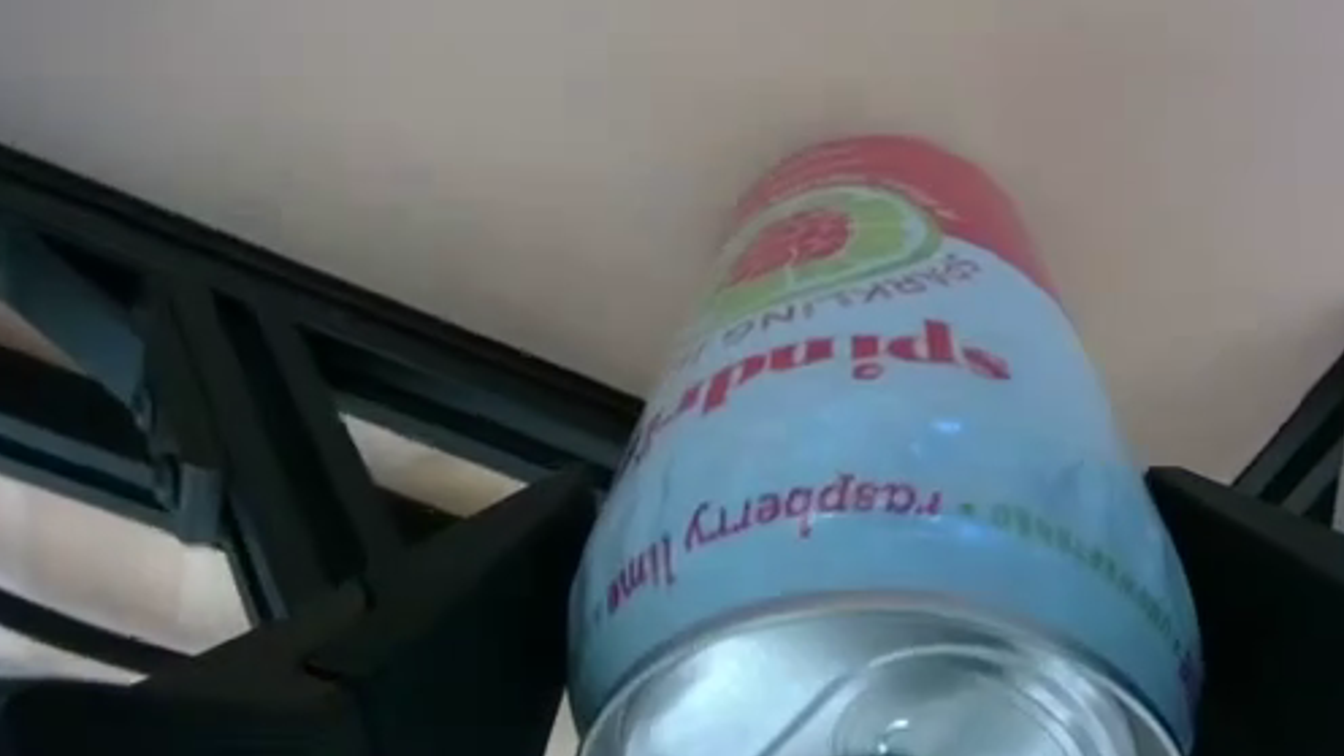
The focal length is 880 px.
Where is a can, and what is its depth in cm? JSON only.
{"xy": [884, 654], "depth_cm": 7.1}
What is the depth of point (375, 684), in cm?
6.0
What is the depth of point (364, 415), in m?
0.238
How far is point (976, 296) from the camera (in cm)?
10.1
